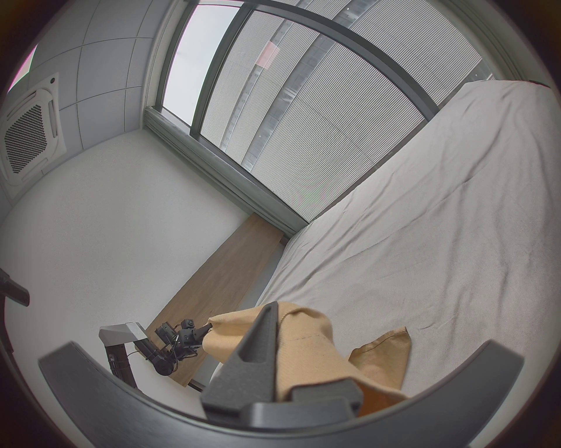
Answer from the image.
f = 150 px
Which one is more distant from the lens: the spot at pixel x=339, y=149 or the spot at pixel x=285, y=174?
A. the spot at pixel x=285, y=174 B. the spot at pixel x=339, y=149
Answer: A
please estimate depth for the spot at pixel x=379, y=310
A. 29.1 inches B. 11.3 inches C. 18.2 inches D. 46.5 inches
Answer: B
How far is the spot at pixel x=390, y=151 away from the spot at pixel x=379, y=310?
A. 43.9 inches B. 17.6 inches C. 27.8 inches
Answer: A
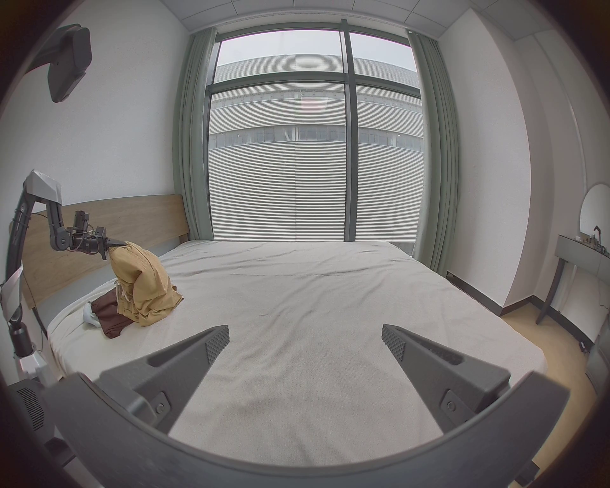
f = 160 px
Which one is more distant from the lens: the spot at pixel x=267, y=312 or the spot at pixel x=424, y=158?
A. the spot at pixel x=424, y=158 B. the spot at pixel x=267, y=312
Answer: A
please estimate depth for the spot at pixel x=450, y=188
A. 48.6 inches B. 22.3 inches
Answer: A
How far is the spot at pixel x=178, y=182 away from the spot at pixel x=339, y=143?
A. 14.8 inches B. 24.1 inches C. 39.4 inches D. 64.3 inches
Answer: D
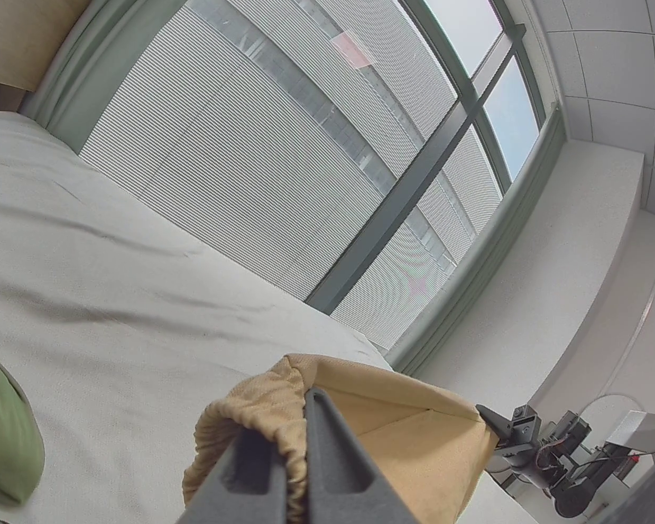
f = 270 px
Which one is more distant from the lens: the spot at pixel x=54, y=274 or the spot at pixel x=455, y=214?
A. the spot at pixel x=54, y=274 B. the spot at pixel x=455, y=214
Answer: B
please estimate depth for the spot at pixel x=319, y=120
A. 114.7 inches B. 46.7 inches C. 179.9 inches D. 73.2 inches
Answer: B
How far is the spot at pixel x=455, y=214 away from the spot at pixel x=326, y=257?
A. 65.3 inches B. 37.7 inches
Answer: B
